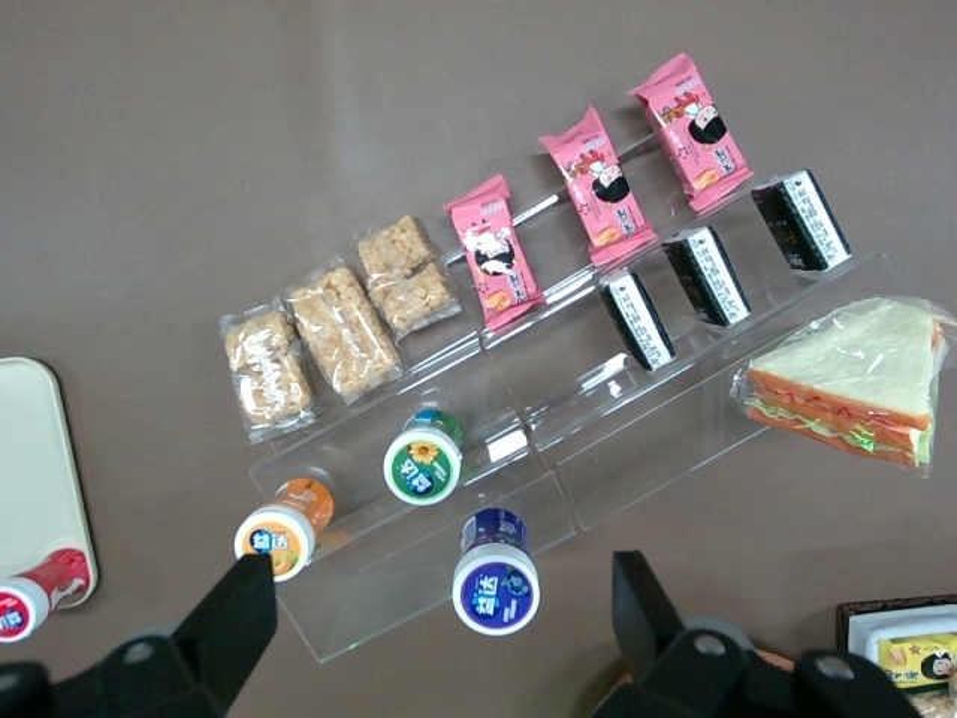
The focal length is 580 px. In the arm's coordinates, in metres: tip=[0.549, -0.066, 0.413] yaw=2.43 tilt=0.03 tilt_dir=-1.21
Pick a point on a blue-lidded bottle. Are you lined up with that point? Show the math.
Blue-lidded bottle: pixel (495, 588)
Where the gripper would land: (489, 366)
Gap right in the picture ≈ 0.008 m
Gap up in the picture ≈ -0.112 m
Picture right, in the arm's axes = (cos(yaw), sin(yaw)) = (cos(2.43), sin(2.43)) = (-0.757, 0.653)
Picture up, in the arm's axes = (-sin(yaw), cos(yaw)) = (-0.653, -0.757)
Move = gap right * picture right + gap up * picture up = 0.008 * (-0.757, 0.653) + (-0.112) * (-0.653, -0.757) = (0.067, 0.090) m
New position = tip + move = (0.549, -0.066) + (0.067, 0.090) = (0.616, 0.024) m
Distance to move = sqrt(0.067^2 + 0.090^2) = 0.112 m
Lined up (within 0.02 m)? 0.112 >= 0.02, so no
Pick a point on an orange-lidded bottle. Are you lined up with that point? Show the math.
Orange-lidded bottle: pixel (281, 537)
Where the gripper would land: (489, 366)
Gap right in the picture ≈ -0.149 m
Gap up in the picture ≈ -0.103 m
Picture right, in the arm's axes = (cos(yaw), sin(yaw)) = (cos(2.43), sin(2.43)) = (-0.757, 0.653)
Picture up, in the arm's axes = (-sin(yaw), cos(yaw)) = (-0.653, -0.757)
Move = gap right * picture right + gap up * picture up = -0.149 * (-0.757, 0.653) + (-0.103) * (-0.653, -0.757) = (0.180, -0.019) m
New position = tip + move = (0.549, -0.066) + (0.180, -0.019) = (0.729, -0.085) m
Distance to move = sqrt(0.180^2 + (-0.019)^2) = 0.181 m
Lined up (within 0.02 m)? 0.181 >= 0.02, so no
